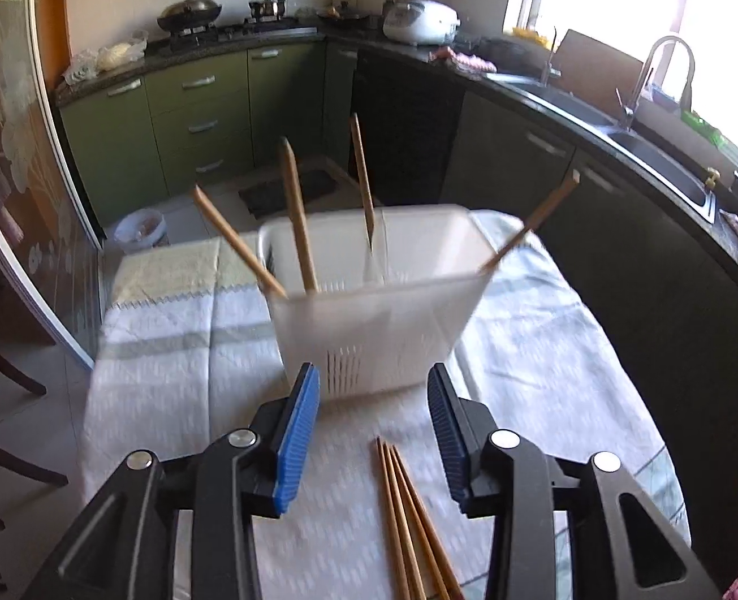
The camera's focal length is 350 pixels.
How far is the white bucket @ (141, 229) away from the cloth-covered table @ (177, 347) in cm? Round it. 128
Compute the depth of the cloth-covered table @ (177, 347) in camera coordinates. (in cm) Round it. 32
is the point at (298, 333) further away than 30 cm from cam
Reply YES or NO. NO
